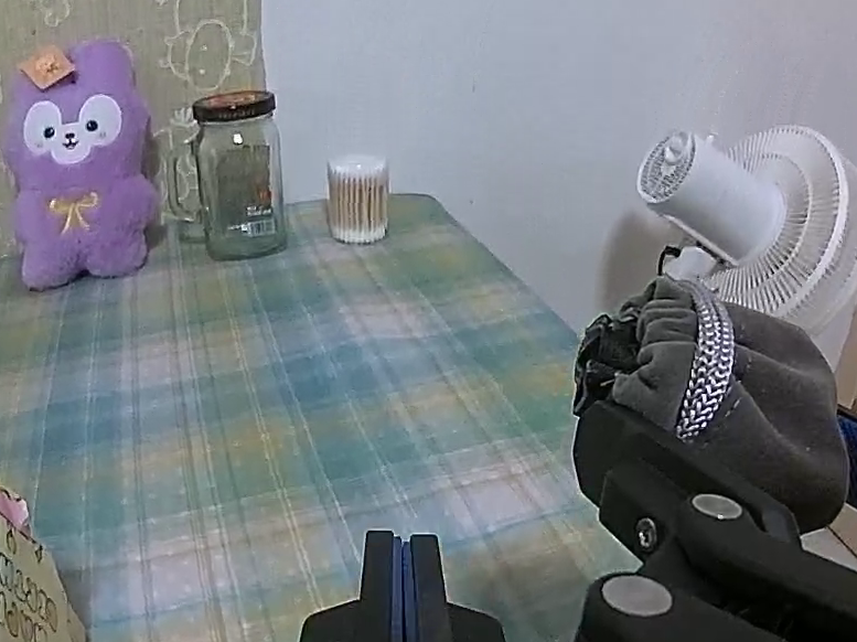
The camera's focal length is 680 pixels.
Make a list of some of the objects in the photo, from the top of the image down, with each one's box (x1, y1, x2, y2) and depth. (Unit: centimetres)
purple plush toy: [2, 41, 160, 289], 51.4 cm
glass jar: [192, 90, 287, 259], 54.1 cm
cotton swab container: [326, 154, 388, 244], 58.4 cm

